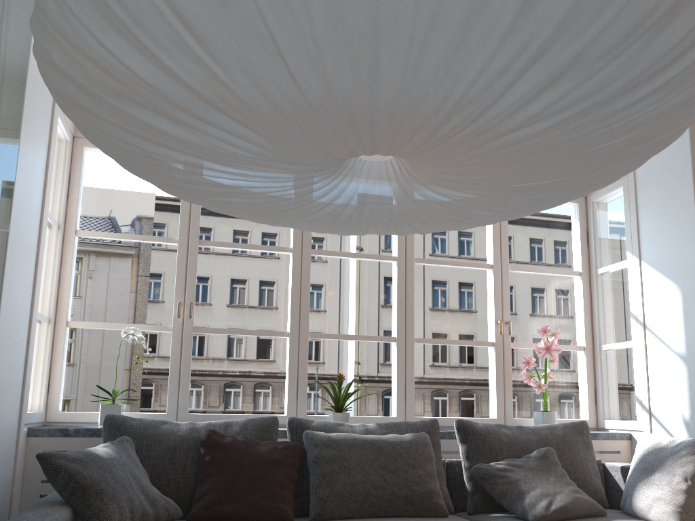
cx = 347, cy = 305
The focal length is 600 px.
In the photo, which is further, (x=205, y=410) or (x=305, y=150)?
(x=205, y=410)

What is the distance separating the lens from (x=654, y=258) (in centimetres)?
367

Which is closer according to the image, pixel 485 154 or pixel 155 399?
pixel 485 154

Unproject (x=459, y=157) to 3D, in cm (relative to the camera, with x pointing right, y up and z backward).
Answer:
(23, 31, -123)

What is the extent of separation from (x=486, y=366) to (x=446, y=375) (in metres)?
3.53

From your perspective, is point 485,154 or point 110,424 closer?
point 485,154

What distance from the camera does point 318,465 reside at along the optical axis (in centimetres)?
278

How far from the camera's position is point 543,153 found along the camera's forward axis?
4.01 ft

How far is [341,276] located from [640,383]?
54.8 m

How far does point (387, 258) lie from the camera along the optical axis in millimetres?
3909

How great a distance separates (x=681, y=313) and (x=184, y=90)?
10.8 ft

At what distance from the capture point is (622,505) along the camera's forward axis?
301 centimetres

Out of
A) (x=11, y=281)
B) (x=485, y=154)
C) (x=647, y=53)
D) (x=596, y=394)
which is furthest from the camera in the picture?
(x=596, y=394)

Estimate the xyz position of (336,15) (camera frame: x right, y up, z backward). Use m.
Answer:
(-0.02, 0.42, -0.86)

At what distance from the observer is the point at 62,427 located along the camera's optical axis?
301 cm

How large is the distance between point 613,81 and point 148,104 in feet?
2.71

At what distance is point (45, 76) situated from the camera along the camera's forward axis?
1.20m

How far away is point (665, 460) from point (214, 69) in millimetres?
2748

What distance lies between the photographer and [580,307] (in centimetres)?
1726

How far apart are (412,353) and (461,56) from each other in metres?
3.00

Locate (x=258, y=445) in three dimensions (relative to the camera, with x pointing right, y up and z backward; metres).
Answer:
(-0.41, -0.65, -2.81)

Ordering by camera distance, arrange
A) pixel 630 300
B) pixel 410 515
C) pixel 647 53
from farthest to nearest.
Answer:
pixel 630 300 → pixel 410 515 → pixel 647 53

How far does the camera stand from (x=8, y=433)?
263 cm
